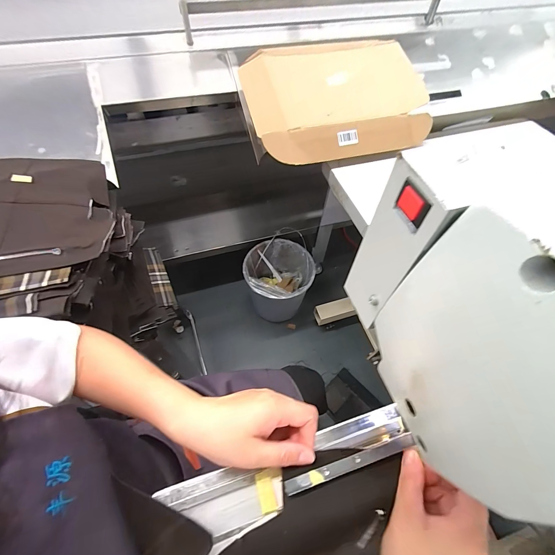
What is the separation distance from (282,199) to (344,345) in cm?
65.4

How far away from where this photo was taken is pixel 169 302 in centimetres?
67.6

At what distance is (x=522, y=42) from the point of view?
102.9cm

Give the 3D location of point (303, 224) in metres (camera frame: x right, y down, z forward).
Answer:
(0.103, -0.216, 1.177)

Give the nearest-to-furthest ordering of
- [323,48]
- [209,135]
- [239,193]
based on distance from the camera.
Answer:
[323,48], [239,193], [209,135]

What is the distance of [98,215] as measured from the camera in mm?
541

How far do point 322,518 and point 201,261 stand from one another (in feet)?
3.60

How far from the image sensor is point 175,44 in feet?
2.59

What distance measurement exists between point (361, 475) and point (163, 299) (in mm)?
544

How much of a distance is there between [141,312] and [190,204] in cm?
75.9

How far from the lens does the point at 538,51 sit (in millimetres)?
1087

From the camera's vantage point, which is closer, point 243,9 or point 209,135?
point 243,9

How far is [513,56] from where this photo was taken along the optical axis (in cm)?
107.4

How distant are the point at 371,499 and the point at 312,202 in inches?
41.91

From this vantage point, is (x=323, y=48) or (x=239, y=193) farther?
(x=239, y=193)

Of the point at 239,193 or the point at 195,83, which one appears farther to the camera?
the point at 239,193

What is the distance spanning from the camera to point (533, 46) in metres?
1.05

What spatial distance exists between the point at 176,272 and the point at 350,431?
3.642 ft

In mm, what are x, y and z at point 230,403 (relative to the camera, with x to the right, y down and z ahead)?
(-45, 119, 276)

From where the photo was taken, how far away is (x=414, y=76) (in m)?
0.85

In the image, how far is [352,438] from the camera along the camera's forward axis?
287 mm

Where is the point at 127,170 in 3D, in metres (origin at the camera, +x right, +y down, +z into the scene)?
(-0.714, -0.507, 1.383)

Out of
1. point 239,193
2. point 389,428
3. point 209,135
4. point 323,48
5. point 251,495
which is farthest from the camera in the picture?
point 209,135
